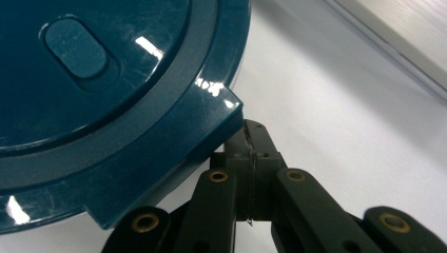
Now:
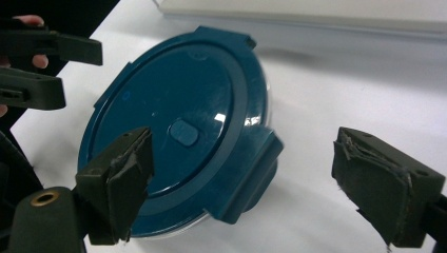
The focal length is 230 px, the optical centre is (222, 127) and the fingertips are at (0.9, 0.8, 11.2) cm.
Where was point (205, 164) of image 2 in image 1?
[106, 122]
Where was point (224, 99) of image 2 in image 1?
[172, 16]
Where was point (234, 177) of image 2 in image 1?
[157, 163]
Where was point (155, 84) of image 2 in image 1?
out of view
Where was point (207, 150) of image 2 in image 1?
[118, 98]
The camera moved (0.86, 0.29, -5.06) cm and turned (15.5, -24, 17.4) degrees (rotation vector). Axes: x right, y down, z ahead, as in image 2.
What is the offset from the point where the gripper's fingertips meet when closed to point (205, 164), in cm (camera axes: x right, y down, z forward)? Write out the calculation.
Same point in image 1: (106, 122)
Lens distortion: small
Corrected for the turn = (106, 122) rotated by (-15.5, 24, -17.4) degrees = (220, 202)
Parallax in y = 202 - 164 = 38 px
Pixels from centre = 202 - 127 = 75 px
Depth = (focal length · move down - pixels from centre · move ahead) / parallax = (230 · 0.29 - 75 · (-5.06)) / 38 = (66.7 - (-379.5)) / 38 = 446.2 / 38 = 11.7 cm
Right of the camera = (x - centre x) · depth / focal length = (205 - 222) · 11.7 / 230 = -0.9 cm
Down from the camera = (y - centre y) · depth / focal length = (164 - 127) · 11.7 / 230 = 1.9 cm
From the fingertips = (right, down, depth) - fingertips = (-0.9, 1.9, 11.7) - (0.9, 0.8, 11.2) = (-1.8, 1.1, 0.5) cm
Is that point where the fingertips would close? maybe
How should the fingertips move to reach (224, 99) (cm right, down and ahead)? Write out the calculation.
Same point in image 1: (172, 16)
Lens distortion: small
Corrected for the turn = (172, 16) rotated by (-15.5, 24, -17.4) degrees = (250, 91)
Parallax in x = 250 - 224 = 26 px
Pixels from centre = 250 - 222 = 28 px
Depth = (focal length · move right - pixels from centre · move ahead) / parallax = (230 · 0.86 - 28 · (-5.06)) / 26 = (197.8 - (-141.68)) / 26 = 339.48 / 26 = 13.1 cm
Right of the camera = (x - centre x) · depth / focal length = (224 - 222) · 13.1 / 230 = 0.1 cm
Down from the camera = (y - centre y) · depth / focal length = (99 - 127) · 13.1 / 230 = -1.6 cm
From the fingertips = (right, down, depth) - fingertips = (0.1, -1.6, 13.1) - (0.9, 0.8, 11.2) = (-0.8, -2.4, 1.9) cm
Is that point where the fingertips would close? no
